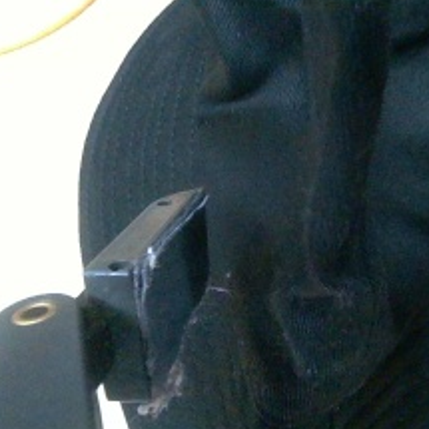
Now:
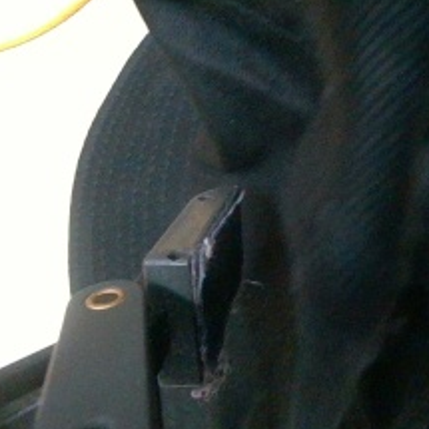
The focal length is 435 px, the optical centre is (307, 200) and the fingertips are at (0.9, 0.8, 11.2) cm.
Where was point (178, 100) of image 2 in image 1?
[181, 72]
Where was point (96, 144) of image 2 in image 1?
[103, 123]
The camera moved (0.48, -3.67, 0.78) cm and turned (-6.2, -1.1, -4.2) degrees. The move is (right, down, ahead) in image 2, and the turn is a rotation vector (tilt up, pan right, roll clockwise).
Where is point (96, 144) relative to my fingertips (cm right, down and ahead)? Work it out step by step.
Match in image 1: (103, 123)
Lens distortion: small
With the camera's turn undone = (103, 123) rotated by (6.2, 1.1, 4.2) degrees = (116, 59)
Disparity in y = 59 - 144 = -85 px
Pixels from centre = 59 - 200 = -141 px
Depth = (focal length * move down - pixels from centre * move ahead) / disparity = (435 * (-3.67) - (-141) * 0.78) / (-85) = (-1596.45 - (-109.98)) / (-85) = -1486.47 / (-85) = 17.5 cm
Right of the camera = (x - centre x) * depth / focal length = (96 - 307) * 17.5 / 435 = -8.5 cm
Down from the camera = (y - centre y) * depth / focal length = (144 - 200) * 17.5 / 435 = -2.3 cm
From the fingertips = (right, down, depth) - fingertips = (-8.5, -2.3, 17.5) - (0.9, 0.8, 11.2) = (-9.4, -3.1, 6.3) cm
Is that point where the fingertips would close? no
